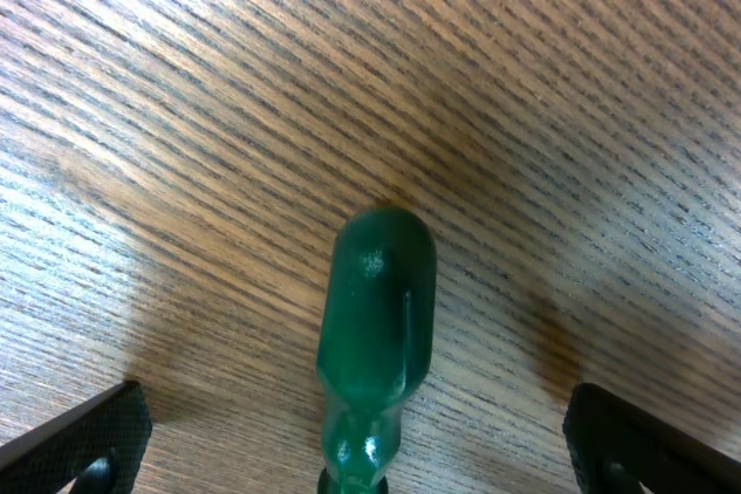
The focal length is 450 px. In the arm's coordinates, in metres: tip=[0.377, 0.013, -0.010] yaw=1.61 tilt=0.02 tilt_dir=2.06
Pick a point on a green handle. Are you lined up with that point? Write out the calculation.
Green handle: pixel (376, 335)
Going straight down, the gripper lands at: (356, 405)
Error right in the picture ≈ 0.003 m
Error up in the picture ≈ 0.029 m
Picture right, in the arm's axes = (cos(yaw), sin(yaw)) = (cos(1.61), sin(1.61)) = (-0.039, 0.999)
Picture up, in the arm's axes = (-sin(yaw), cos(yaw)) = (-0.999, -0.039)
Move = error right × picture right + error up × picture up = 0.003 × (-0.039, 0.999) + 0.029 × (-0.999, -0.039) = (-0.029, 0.002) m
Target = tip + move = (0.377, 0.013) + (-0.029, 0.002) = (0.348, 0.015) m
Distance to move = √((-0.029)² + 0.002²) = 0.029 m
Lined up (within 0.02 m)? 0.029 ≥ 0.02, so no
